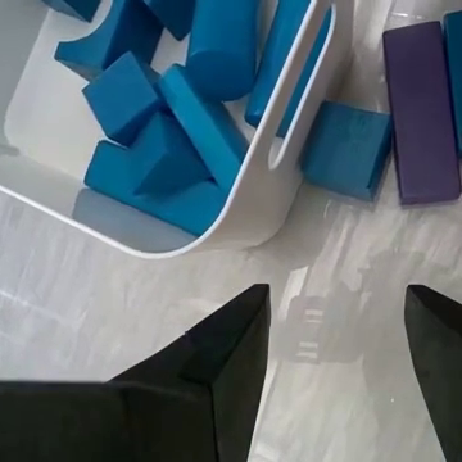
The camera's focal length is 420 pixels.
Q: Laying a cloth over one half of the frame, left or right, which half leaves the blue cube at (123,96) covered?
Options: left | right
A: left
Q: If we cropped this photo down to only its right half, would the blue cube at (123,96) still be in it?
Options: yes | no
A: no
